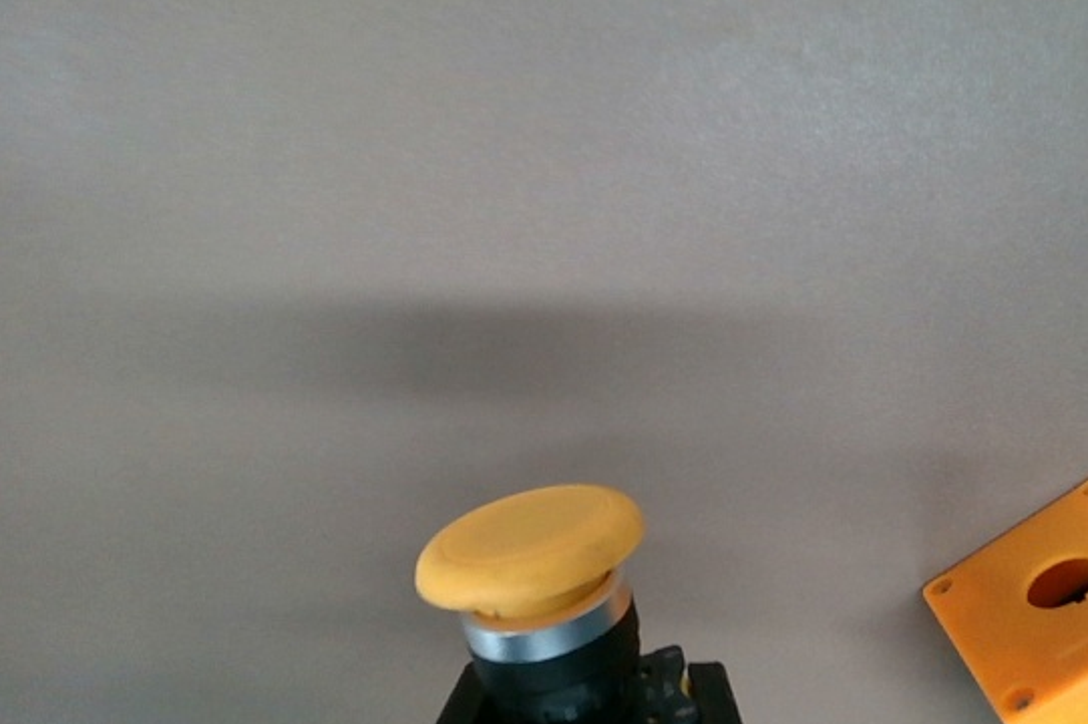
Prompt: For my lab report, what is the width of the round orange-yellow push-button at pixel [531, 552]? A rough figure will do. Reply in plain English.
Response: A gripper closing on the round orange-yellow push-button at pixel [531, 552] needs an opening of about 0.04m.

